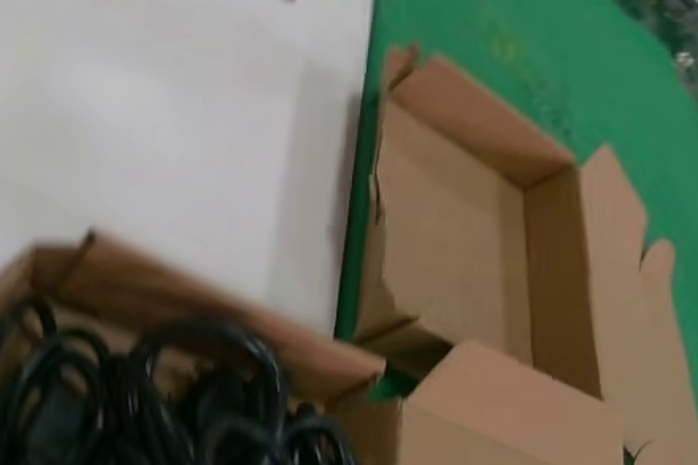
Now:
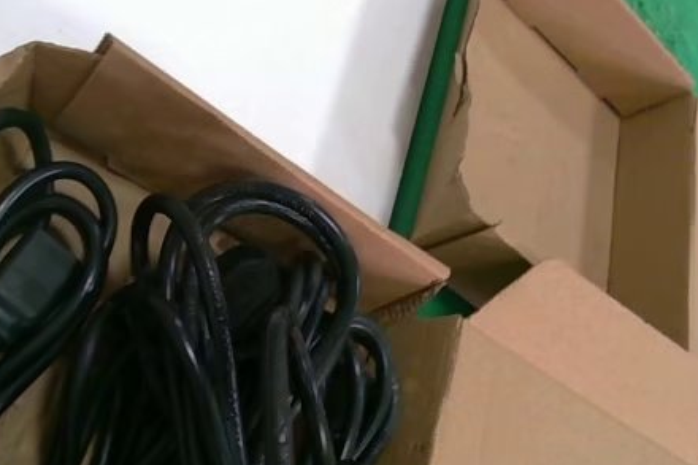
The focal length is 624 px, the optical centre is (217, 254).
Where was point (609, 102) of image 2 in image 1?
[511, 177]
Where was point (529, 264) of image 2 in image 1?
[450, 345]
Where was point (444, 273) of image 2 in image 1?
[381, 365]
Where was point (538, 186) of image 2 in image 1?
[459, 263]
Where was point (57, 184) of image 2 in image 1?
[63, 345]
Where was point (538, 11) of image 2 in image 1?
[437, 115]
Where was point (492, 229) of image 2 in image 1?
[416, 321]
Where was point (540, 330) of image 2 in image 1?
[467, 399]
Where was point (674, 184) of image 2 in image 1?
[572, 245]
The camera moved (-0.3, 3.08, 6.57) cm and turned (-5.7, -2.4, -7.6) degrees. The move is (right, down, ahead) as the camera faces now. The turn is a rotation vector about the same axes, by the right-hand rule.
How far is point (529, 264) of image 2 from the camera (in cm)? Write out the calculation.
In image 1: (450, 345)
Lens distortion: small
Corrected for the turn = (450, 345) rotated by (5.7, 2.4, 7.6) degrees = (467, 315)
Parallax in x = 467 − 529 = -62 px
Pixels from centre = 467 − 217 = 250 px
Depth = (focal length × move right − pixels from centre × move ahead) ÷ parallax = (624 × (-0.3) − 250 × 6.57) ÷ (-62) = (-187.2 − 1642.5) ÷ (-62) = -1829.7 ÷ (-62) = 29.5 cm
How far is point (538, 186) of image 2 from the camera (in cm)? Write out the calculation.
In image 1: (459, 263)
Lens distortion: small
Corrected for the turn = (459, 263) rotated by (5.7, 2.4, 7.6) degrees = (491, 235)
Parallax in y = 235 − 186 = 49 px
Pixels from centre = 235 − 254 = -19 px
Depth = (focal length × move down − pixels from centre × move ahead) ÷ parallax = (624 × 3.08 − (-19) × 6.57) ÷ 49 = (1921.92 − (-124.83)) ÷ 49 = 2046.75 ÷ 49 = 41.8 cm
